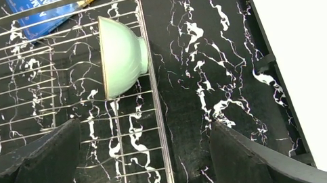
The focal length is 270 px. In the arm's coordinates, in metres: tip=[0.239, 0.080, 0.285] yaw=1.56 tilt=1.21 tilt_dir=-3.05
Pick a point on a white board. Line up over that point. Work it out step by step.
White board: pixel (312, 43)
Going straight down, the gripper lands at: (191, 161)
Error right in the picture ~ 0.175 m
Error up in the picture ~ 0.144 m
Picture right, in the arm's axes = (cos(yaw), sin(yaw)) = (cos(1.56), sin(1.56)) = (0.011, 1.000)
Picture up, in the arm's axes = (-sin(yaw), cos(yaw)) = (-1.000, 0.011)
Move = error right * picture right + error up * picture up = 0.175 * (0.011, 1.000) + 0.144 * (-1.000, 0.011) = (-0.142, 0.177) m
Target = tip + move = (0.239, 0.080) + (-0.142, 0.177) = (0.097, 0.257) m
Length of the move = sqrt((-0.142)**2 + 0.177**2) = 0.227 m
Already lined up (within 0.02 m)? 0.227 >= 0.02, so no
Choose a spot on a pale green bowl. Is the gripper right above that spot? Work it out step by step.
Pale green bowl: pixel (122, 56)
Going straight down, the gripper lands at: (191, 161)
Error right in the picture ~ -0.068 m
Error up in the picture ~ 0.125 m
Picture right, in the arm's axes = (cos(yaw), sin(yaw)) = (cos(1.56), sin(1.56)) = (0.011, 1.000)
Picture up, in the arm's axes = (-sin(yaw), cos(yaw)) = (-1.000, 0.011)
Move = error right * picture right + error up * picture up = -0.068 * (0.011, 1.000) + 0.125 * (-1.000, 0.011) = (-0.126, -0.067) m
Target = tip + move = (0.239, 0.080) + (-0.126, -0.067) = (0.113, 0.013) m
Length of the move = sqrt((-0.126)**2 + (-0.067)**2) = 0.143 m
Lined up (within 0.02 m)? 0.143 >= 0.02, so no
